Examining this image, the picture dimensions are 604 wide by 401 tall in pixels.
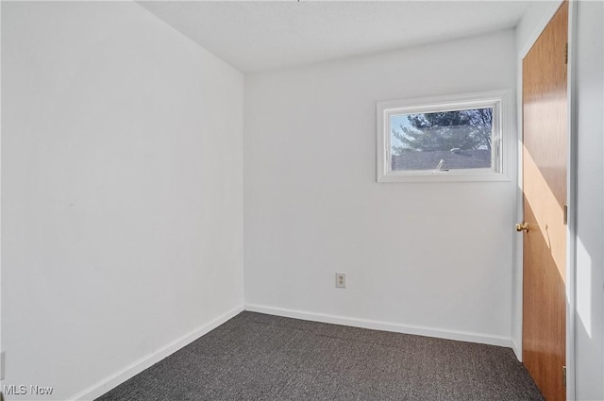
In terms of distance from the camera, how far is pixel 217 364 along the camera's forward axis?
6.95 feet

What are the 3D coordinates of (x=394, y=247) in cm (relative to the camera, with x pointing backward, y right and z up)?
(-264, 75, -39)

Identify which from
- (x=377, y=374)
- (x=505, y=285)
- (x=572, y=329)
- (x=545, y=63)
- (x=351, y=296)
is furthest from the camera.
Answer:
(x=351, y=296)

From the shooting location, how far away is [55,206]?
1.60m

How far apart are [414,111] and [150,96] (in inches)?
77.8

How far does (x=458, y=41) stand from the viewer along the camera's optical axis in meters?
2.43

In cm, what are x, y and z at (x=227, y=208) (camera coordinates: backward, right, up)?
(-292, -67, -7)

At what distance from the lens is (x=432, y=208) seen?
2.53 metres

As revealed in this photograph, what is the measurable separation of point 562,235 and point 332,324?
6.07 ft

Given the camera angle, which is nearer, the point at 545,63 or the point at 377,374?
the point at 545,63

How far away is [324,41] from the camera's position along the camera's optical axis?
2.46m

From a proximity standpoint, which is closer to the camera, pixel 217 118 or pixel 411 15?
pixel 411 15

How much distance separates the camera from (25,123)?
4.84ft

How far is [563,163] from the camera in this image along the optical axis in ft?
4.84

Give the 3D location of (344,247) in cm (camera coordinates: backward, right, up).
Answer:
(-279, 37, -41)

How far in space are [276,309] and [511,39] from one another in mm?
2870

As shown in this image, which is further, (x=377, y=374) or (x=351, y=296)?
(x=351, y=296)

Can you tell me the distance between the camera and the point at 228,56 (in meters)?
2.74

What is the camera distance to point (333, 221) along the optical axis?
2824mm

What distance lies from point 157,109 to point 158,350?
1.62 meters

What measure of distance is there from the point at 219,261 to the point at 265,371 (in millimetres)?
1062

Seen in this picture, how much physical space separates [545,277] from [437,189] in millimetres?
958

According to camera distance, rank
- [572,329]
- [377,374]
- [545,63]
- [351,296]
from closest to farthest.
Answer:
1. [572,329]
2. [545,63]
3. [377,374]
4. [351,296]
